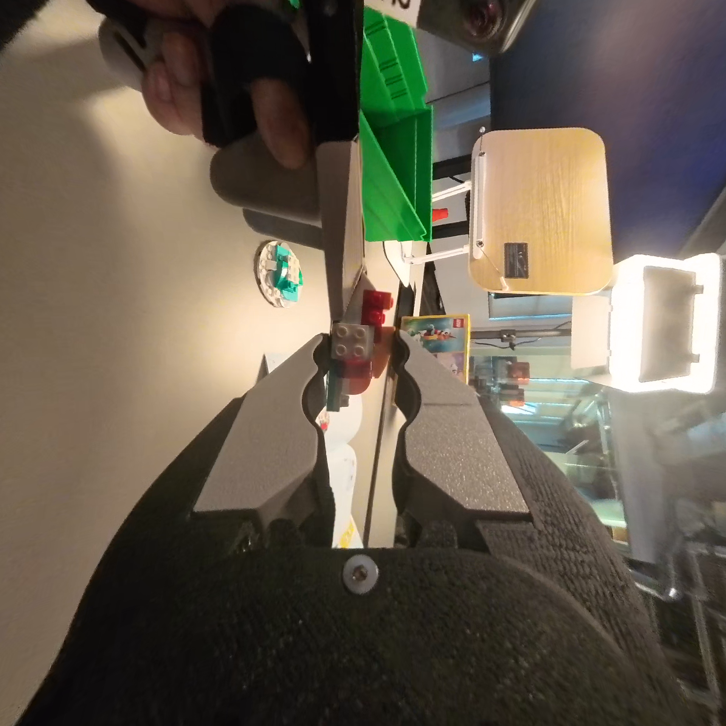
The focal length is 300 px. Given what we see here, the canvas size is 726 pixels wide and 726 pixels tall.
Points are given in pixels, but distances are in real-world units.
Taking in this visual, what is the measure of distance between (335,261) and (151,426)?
0.16 m

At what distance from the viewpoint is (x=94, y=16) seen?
0.536 ft

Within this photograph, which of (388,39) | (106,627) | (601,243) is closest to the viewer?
(106,627)

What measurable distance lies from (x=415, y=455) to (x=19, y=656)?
212mm

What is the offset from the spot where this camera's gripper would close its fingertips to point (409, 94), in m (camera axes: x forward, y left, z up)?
(0.286, -0.067, 0.374)

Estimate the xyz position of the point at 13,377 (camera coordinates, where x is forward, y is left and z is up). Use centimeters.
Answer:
(13.7, 15.7, -0.6)

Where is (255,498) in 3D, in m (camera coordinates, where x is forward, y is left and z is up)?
(0.066, 0.023, -0.029)

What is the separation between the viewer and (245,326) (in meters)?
0.26

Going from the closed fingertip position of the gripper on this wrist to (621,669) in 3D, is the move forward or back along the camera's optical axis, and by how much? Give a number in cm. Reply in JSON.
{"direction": "back", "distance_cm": 11.2}

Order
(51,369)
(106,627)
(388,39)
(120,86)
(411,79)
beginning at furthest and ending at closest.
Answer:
1. (411,79)
2. (388,39)
3. (120,86)
4. (51,369)
5. (106,627)

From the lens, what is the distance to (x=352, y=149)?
4.27 inches

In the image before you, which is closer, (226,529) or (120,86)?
(226,529)

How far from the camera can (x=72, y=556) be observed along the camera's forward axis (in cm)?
15.6

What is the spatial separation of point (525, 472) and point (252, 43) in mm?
153

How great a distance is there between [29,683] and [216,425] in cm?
18.3

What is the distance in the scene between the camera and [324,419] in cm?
34.3

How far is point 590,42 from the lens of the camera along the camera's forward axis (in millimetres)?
1031

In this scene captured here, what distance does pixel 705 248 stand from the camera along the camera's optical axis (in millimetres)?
1597

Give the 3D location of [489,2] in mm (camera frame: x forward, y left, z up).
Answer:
(136, -56, 161)

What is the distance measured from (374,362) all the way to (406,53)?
0.46m

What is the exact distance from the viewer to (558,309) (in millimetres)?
4744

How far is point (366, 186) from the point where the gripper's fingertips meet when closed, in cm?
25.2

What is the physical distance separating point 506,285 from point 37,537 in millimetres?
597

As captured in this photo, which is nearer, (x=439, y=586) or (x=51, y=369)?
(x=439, y=586)

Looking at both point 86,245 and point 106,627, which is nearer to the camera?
point 106,627

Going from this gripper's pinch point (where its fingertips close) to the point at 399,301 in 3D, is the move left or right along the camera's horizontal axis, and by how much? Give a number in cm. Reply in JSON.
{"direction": "right", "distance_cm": 7.9}

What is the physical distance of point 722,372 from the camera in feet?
10.55
